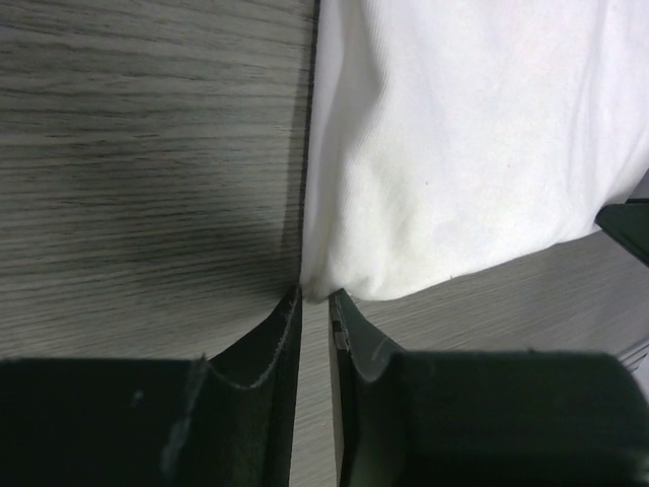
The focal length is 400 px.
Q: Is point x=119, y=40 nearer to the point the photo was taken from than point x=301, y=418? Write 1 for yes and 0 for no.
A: 1
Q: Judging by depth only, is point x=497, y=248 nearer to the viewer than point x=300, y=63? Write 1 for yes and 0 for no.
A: 0
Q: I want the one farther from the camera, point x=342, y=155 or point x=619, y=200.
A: point x=619, y=200
